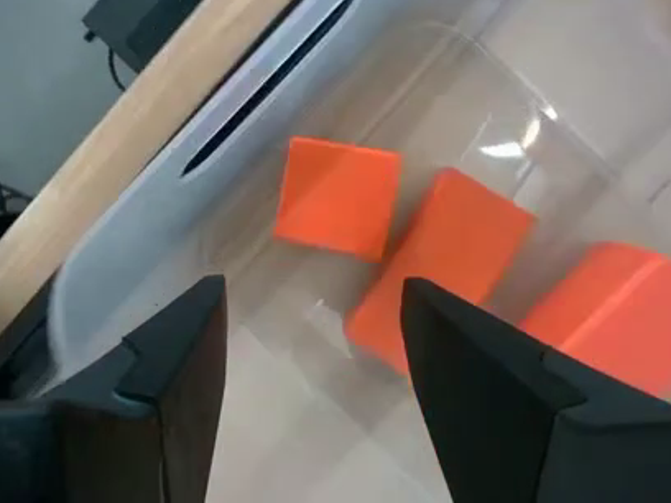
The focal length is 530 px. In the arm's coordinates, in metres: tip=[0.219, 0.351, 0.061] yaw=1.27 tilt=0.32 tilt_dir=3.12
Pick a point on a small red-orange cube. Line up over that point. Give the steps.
Small red-orange cube: pixel (339, 176)
Spot straight below the gripper: (330, 260)
Gap right in the picture ~ 0.003 m
Gap up in the picture ~ 0.027 m
Picture right, in the arm's axes = (cos(yaw), sin(yaw)) = (cos(1.27), sin(1.27)) = (0.296, 0.955)
Picture up, in the arm's axes = (-sin(yaw), cos(yaw)) = (-0.955, 0.296)
Move = gap right * picture right + gap up * picture up = 0.003 * (0.296, 0.955) + 0.027 * (-0.955, 0.296) = (-0.025, 0.011) m
Goal = tip + move = (0.219, 0.351) + (-0.025, 0.011) = (0.194, 0.362) m
Length of the move = sqrt((-0.025)**2 + 0.011**2) = 0.027 m
Lined up to begin with (within 0.02 m)? 0.027 >= 0.02, so no
